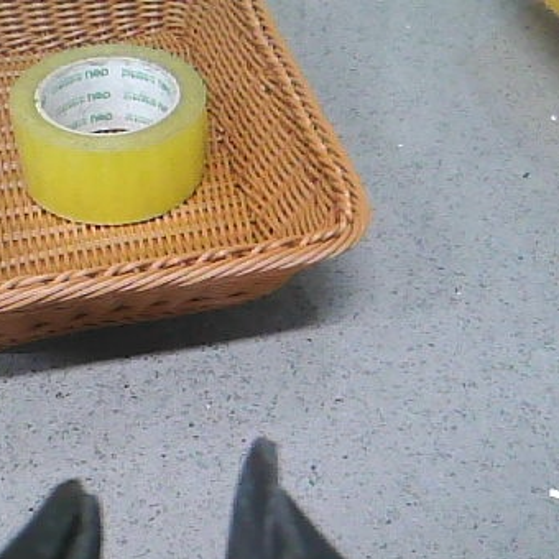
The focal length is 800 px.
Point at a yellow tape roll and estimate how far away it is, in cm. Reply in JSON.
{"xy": [107, 119], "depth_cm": 50.7}
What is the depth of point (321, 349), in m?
0.412
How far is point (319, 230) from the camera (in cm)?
40.3
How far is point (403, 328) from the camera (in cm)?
42.0
